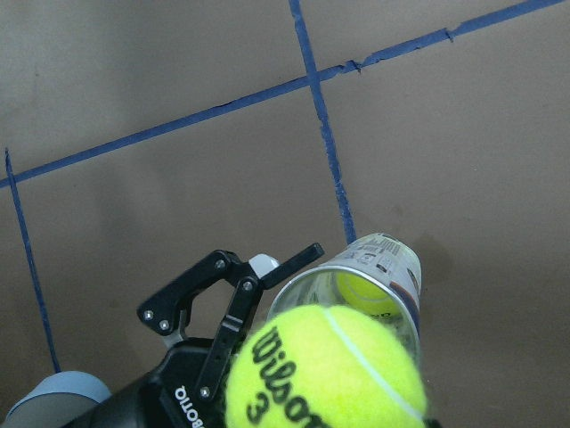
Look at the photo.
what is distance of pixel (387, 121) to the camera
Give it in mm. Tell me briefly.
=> 384 millimeters or so.
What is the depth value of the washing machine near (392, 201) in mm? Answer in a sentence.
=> The camera can't see the washing machine from here.
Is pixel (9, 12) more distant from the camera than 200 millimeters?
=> yes
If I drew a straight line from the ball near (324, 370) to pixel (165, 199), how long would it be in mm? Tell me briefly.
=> roughly 368 millimeters
